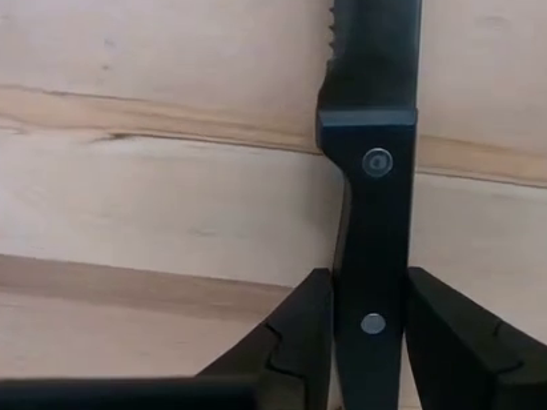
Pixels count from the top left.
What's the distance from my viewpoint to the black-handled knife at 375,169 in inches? 3.3
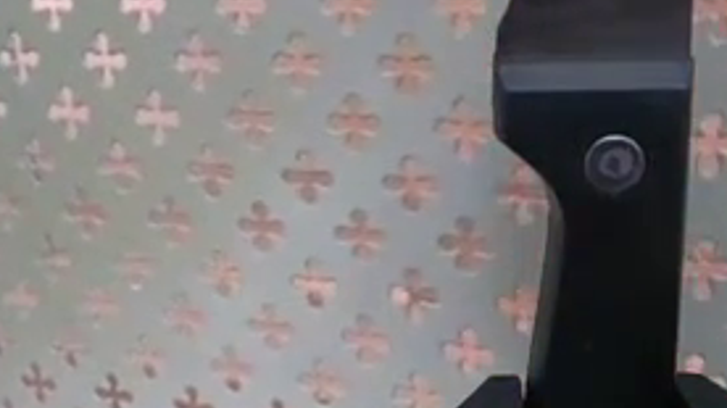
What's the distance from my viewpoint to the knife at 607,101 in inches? 3.2
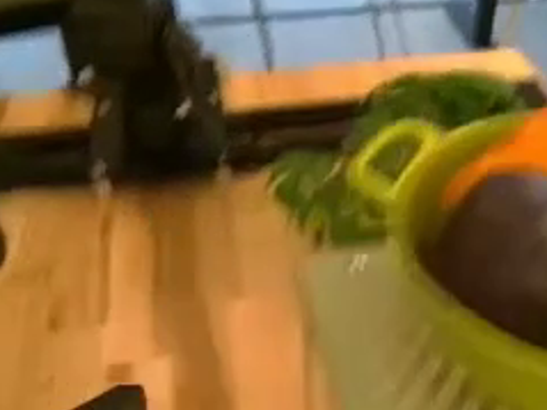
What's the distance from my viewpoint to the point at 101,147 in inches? 26.7
